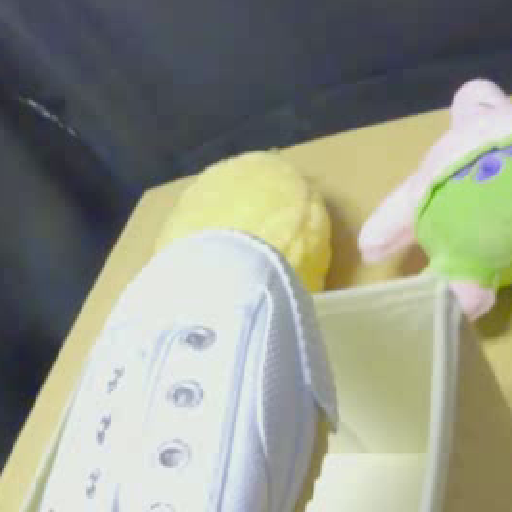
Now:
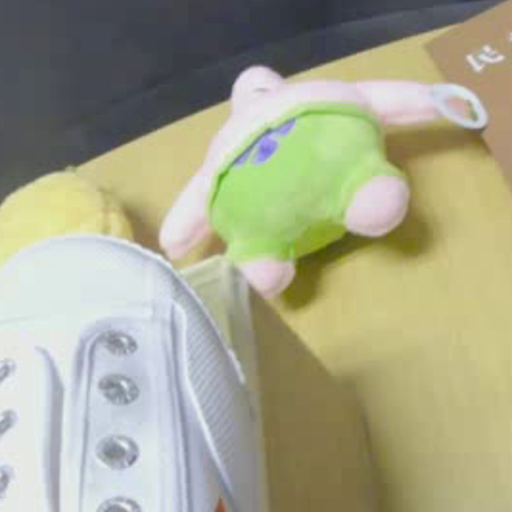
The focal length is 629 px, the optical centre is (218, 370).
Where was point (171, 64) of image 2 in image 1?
[390, 60]
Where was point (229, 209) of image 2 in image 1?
[438, 223]
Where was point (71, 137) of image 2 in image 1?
[280, 117]
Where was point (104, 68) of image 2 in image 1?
[330, 55]
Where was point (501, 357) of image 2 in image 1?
out of view
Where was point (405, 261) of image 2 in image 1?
out of view
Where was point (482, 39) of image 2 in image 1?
out of view
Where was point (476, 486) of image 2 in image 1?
out of view
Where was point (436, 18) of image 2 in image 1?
out of view
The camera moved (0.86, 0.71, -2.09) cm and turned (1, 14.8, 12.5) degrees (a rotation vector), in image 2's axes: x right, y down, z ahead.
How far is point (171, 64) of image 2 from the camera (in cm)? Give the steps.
In image 1: (390, 60)
Lens distortion: too large to triangulate
Depth ≈ 67.6 cm
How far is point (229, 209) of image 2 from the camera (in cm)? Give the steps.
In image 1: (438, 223)
Lens distortion: too large to triangulate
Depth ≈ 40.5 cm
